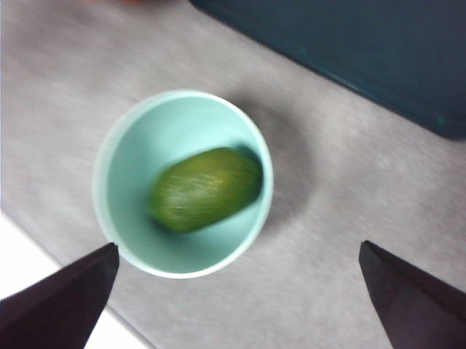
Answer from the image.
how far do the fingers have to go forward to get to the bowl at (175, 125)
13 cm

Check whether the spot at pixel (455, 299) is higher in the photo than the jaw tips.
No

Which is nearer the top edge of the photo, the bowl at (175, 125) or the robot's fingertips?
The bowl at (175, 125)

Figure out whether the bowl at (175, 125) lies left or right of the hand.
Left

